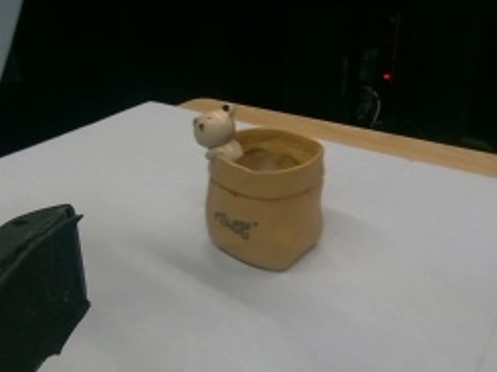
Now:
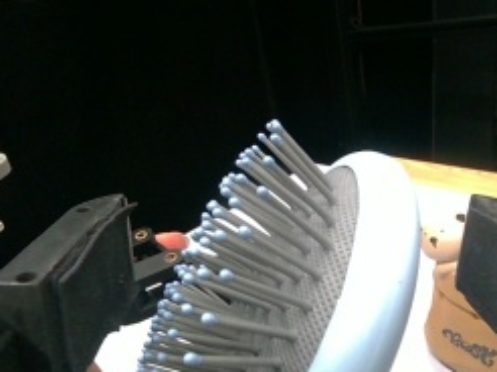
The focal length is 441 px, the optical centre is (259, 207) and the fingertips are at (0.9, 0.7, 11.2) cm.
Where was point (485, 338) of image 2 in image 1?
[242, 212]
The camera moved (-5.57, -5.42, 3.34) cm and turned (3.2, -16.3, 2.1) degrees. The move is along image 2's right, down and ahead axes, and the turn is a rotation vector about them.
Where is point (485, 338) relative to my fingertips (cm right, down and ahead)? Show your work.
Same point in image 1: (242, 212)
Lens distortion: small
Corrected for the turn = (242, 212) rotated by (-3.2, 16.3, -2.1) degrees = (370, 236)
Disparity in x = 370 − 485 = -115 px
Pixels from centre = 370 − 259 = 111 px
Depth = (focal length × move right − pixels from centre × move ahead) ÷ disparity = (441 × (-5.57) − 111 × 3.34) ÷ (-115) = (-2456.37 − 370.74) ÷ (-115) = -2827.11 ÷ (-115) = 24.6 cm
Right of the camera = (x − centre x) × depth ÷ focal length = (485 − 259) × 24.6 ÷ 441 = 12.6 cm
Down from the camera = (y − centre y) × depth ÷ focal length = (338 − 207) × 24.6 ÷ 441 = 7.3 cm
From the fingertips = (right, down, depth) − fingertips = (12.6, 7.3, 24.6) − (0.9, 0.7, 11.2) = (11.7, 6.6, 13.4) cm
If I closed now, would that point be between the fingertips? no
